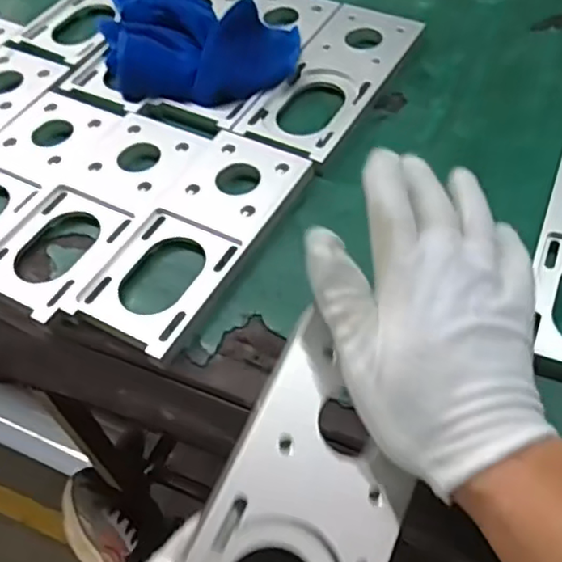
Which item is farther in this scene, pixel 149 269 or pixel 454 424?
pixel 149 269

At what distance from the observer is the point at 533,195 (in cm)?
45.3

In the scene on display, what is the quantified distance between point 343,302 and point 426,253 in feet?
0.18

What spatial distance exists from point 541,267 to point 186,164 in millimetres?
271

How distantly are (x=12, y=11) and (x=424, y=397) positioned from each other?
2.193ft

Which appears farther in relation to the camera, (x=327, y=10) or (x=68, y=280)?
(x=327, y=10)

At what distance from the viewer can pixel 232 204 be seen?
471mm

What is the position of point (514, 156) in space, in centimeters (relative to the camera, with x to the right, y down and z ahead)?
(17.8, -9.5, 48.3)

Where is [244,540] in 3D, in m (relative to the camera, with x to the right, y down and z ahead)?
(-0.016, 0.113, 0.273)

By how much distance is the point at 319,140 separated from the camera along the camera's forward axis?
1.646 ft

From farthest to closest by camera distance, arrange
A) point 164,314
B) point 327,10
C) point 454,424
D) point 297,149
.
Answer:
point 327,10 → point 297,149 → point 164,314 → point 454,424

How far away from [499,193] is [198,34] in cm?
27.7

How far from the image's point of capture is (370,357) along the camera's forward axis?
28.2 centimetres

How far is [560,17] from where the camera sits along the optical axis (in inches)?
22.38

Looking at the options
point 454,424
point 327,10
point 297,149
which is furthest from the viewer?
point 327,10

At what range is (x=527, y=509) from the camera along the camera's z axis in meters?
0.25

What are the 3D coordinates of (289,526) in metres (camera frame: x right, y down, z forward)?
(0.004, 0.110, 0.281)

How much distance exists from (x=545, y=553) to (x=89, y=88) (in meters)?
0.50

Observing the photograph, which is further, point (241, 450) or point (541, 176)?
point (541, 176)

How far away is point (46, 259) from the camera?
0.47m

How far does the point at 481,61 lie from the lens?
1.805 feet

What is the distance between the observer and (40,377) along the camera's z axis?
56.9 cm

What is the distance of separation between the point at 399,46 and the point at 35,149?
317 mm
